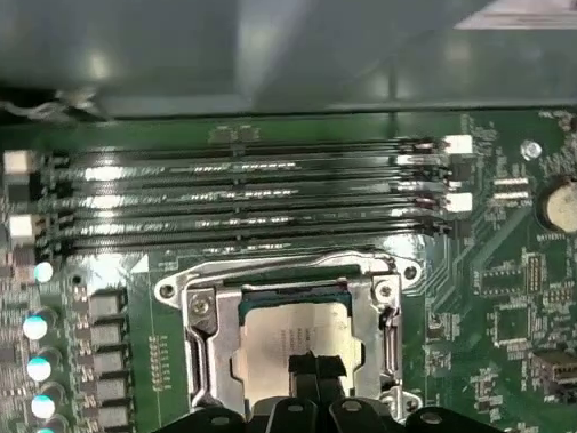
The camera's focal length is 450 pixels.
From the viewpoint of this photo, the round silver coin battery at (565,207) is 183 millimetres away.
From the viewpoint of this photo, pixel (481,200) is 184 millimetres away.
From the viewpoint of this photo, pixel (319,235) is 176 millimetres away.
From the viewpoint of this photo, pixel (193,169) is 166 millimetres away.
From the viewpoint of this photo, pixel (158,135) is 164 millimetres away.
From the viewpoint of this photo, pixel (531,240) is 190 millimetres away.
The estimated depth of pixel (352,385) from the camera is 179 millimetres.
